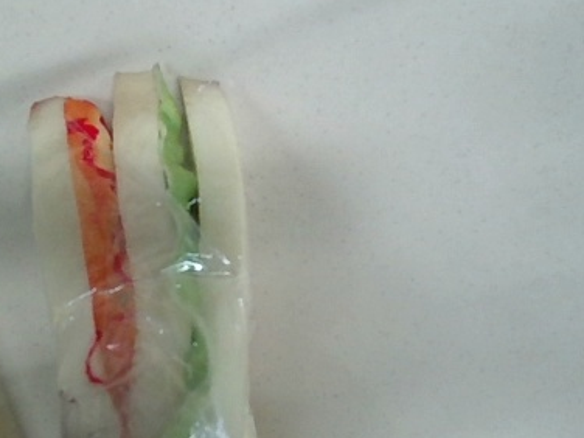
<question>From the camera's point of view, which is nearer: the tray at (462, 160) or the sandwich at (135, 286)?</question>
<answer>The sandwich.</answer>
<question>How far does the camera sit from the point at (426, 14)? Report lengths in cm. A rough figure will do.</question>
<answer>About 17 cm.</answer>
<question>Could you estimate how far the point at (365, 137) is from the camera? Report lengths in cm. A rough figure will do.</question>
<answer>About 18 cm.</answer>
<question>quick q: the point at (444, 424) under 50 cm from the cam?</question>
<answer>Yes.</answer>
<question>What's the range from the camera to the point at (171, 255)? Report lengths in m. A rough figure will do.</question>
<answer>About 0.12 m.</answer>
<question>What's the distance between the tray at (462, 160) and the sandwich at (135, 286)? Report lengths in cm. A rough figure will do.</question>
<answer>About 10 cm.</answer>
